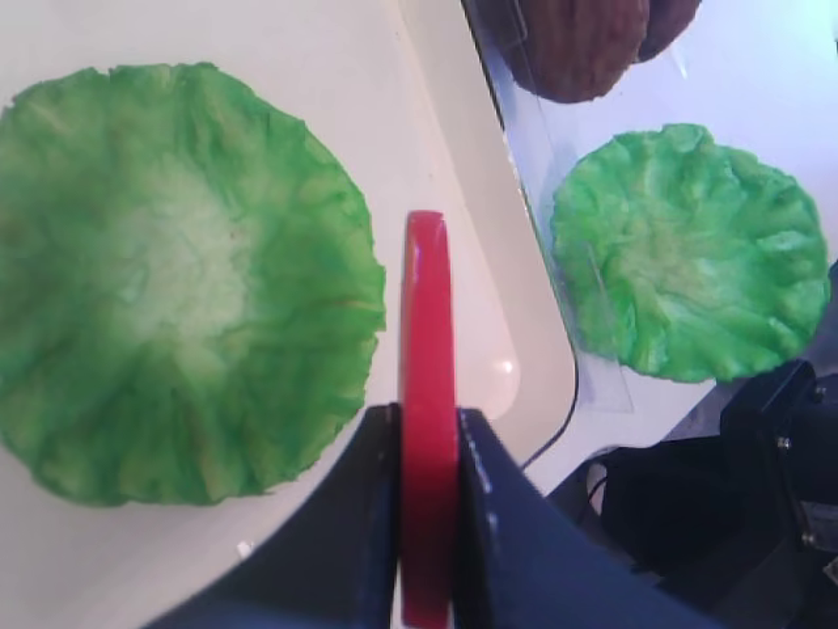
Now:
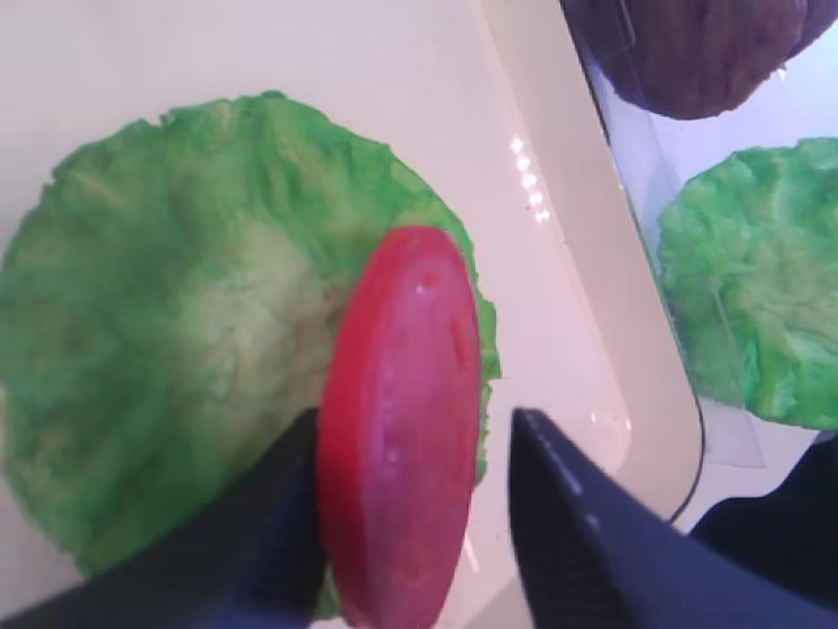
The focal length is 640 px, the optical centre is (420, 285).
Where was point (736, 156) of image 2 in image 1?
[616, 139]
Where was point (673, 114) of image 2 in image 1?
[556, 99]
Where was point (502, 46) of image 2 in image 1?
[409, 36]
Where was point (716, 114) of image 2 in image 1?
[591, 99]
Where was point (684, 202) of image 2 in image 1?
[574, 179]
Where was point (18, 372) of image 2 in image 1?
out of view
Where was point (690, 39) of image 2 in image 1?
[562, 36]
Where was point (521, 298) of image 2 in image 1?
hidden
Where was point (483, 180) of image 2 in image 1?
[390, 150]
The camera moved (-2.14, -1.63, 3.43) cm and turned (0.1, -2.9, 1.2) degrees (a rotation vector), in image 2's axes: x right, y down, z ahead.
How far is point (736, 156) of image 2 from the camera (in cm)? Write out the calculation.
Same point in image 1: (616, 139)
Lens distortion: small
Corrected for the turn = (616, 139) rotated by (-0.1, 2.9, -1.2) degrees = (649, 133)
Parallax in x = 649 − 736 = -87 px
Pixels from centre = 649 − 420 = 229 px
Depth = (focal length × move right − pixels from centre × move ahead) ÷ parallax = (640 × (-2.14) − 229 × 3.43) ÷ (-87) = (-1369.6 − 785.47) ÷ (-87) = -2155.07 ÷ (-87) = 24.8 cm
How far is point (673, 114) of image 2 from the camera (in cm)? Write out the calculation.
Same point in image 1: (556, 99)
Lens distortion: small
Corrected for the turn = (556, 99) rotated by (-0.1, 2.9, -1.2) degrees = (586, 95)
Parallax in x = 586 − 673 = -87 px
Pixels from centre = 586 − 420 = 166 px
Depth = (focal length × move right − pixels from centre × move ahead) ÷ parallax = (640 × (-2.14) − 166 × 3.43) ÷ (-87) = (-1369.6 − 569.38) ÷ (-87) = -1938.98 ÷ (-87) = 22.3 cm
